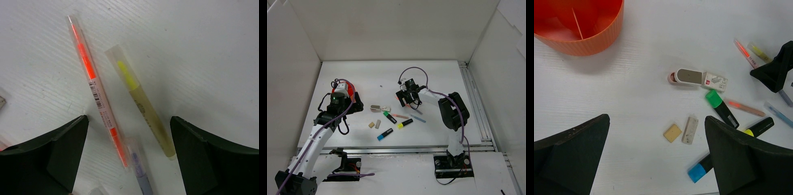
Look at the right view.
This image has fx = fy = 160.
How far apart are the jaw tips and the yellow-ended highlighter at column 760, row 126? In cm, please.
32.4 cm
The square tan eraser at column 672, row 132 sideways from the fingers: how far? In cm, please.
2.6 cm to the right
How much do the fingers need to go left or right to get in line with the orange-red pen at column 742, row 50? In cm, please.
19.5 cm to the right
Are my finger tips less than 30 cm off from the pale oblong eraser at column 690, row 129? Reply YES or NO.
YES
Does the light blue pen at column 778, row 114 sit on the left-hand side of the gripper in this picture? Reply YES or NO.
NO
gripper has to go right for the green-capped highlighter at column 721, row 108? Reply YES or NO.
YES
